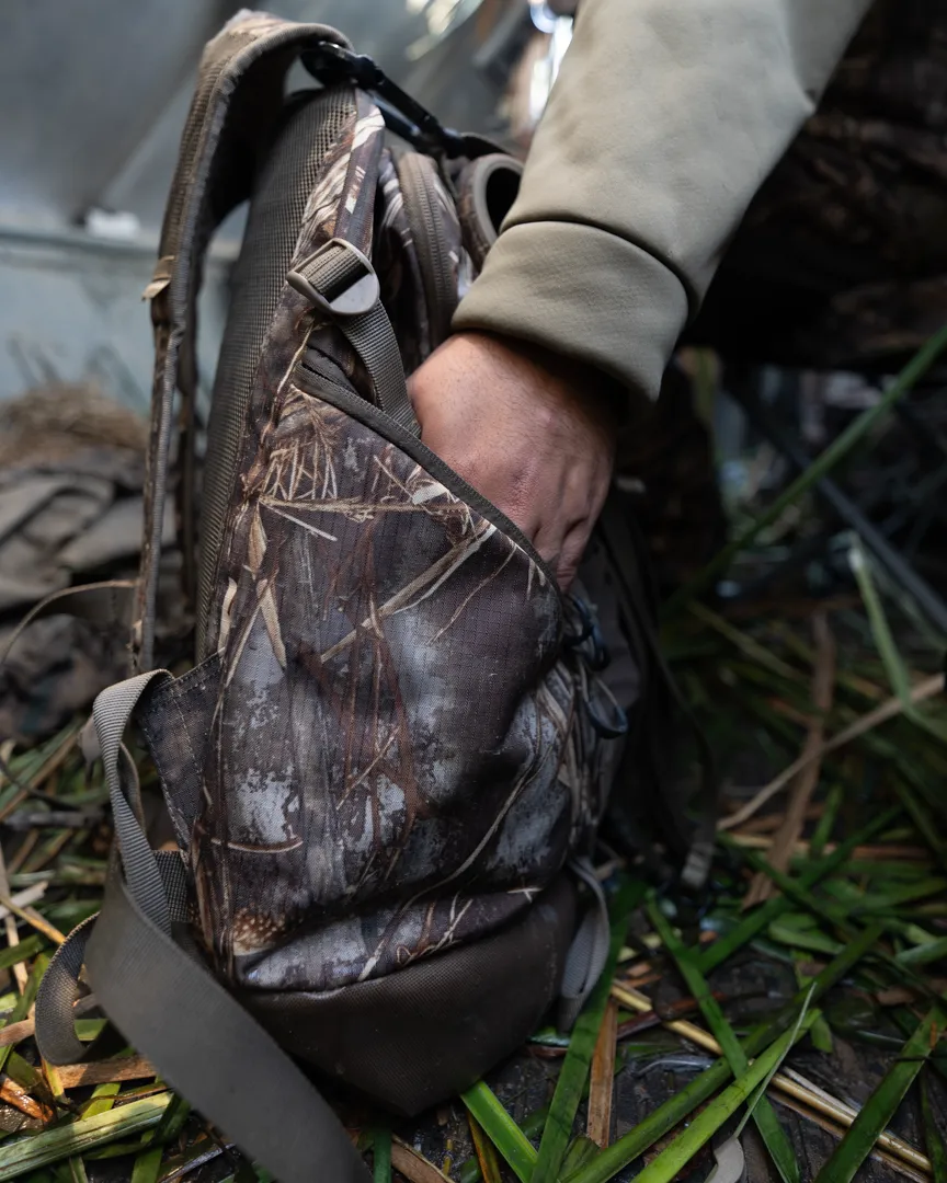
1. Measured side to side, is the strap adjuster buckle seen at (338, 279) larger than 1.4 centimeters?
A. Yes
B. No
A
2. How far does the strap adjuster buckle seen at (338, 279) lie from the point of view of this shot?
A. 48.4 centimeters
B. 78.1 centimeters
A
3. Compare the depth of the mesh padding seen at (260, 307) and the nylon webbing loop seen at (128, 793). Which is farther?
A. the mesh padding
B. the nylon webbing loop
A
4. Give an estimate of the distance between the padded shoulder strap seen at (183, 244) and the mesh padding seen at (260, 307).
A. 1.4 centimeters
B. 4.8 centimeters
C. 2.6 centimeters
B
